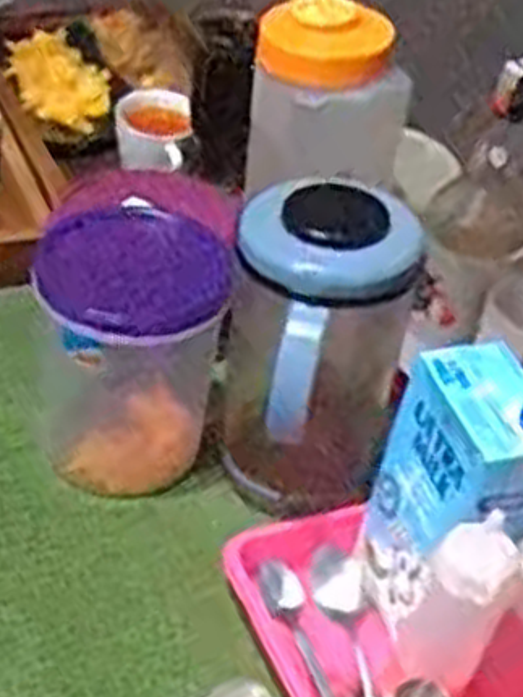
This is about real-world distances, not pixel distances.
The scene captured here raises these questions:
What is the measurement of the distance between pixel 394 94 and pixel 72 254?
263 millimetres

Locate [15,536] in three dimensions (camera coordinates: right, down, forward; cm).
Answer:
(-17.6, 13.5, 85.5)

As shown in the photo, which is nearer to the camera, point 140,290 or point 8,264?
point 140,290

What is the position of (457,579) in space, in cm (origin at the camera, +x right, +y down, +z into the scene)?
(10.9, 12.9, 68.4)

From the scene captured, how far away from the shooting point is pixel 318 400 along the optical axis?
90.1cm

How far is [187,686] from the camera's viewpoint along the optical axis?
0.773 metres

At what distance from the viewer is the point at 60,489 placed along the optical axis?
0.894 meters

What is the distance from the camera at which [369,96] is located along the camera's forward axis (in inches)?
35.83

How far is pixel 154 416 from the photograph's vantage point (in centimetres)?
92.9

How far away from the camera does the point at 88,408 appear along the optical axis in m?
0.941

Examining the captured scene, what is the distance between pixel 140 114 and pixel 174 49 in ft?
0.560

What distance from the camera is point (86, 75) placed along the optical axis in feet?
4.254

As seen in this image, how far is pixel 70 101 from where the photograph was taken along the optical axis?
1295mm

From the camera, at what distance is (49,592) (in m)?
0.818

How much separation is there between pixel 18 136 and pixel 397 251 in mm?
503

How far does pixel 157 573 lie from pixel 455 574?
0.244 meters

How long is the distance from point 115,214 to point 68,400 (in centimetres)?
16.6

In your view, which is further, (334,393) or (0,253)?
(0,253)

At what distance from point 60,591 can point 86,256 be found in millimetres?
233

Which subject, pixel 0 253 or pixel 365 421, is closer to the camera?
pixel 365 421

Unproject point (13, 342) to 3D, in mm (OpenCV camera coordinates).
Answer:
(-207, -6, 1007)

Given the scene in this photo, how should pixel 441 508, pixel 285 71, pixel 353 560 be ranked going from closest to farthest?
pixel 441 508
pixel 353 560
pixel 285 71

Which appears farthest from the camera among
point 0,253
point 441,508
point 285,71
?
point 0,253
